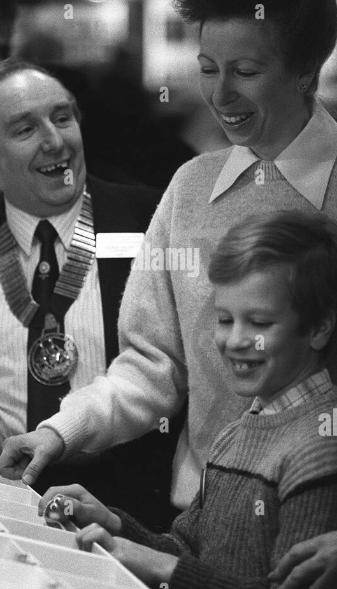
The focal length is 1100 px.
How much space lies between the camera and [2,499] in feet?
7.33

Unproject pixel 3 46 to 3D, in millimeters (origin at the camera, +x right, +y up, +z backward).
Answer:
(-347, 524, -2315)

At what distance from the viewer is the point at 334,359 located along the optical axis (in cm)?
208

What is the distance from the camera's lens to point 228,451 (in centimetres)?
215

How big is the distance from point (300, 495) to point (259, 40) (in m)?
0.85

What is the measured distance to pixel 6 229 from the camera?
2363mm

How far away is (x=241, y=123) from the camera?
2132 millimetres

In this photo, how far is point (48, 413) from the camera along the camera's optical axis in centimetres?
232

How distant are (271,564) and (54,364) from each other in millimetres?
625

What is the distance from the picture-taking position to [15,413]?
7.77 feet

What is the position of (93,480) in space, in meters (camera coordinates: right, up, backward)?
(-0.16, -0.38, -2.27)

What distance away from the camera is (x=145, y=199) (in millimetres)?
2265

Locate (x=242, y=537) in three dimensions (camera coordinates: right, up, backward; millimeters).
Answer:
(138, -454, -2055)

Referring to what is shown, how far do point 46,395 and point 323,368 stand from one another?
0.61 metres

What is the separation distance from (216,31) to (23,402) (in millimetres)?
876

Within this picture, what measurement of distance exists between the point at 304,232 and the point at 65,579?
0.77m

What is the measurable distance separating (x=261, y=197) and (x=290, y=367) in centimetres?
34

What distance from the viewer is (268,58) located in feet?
6.81
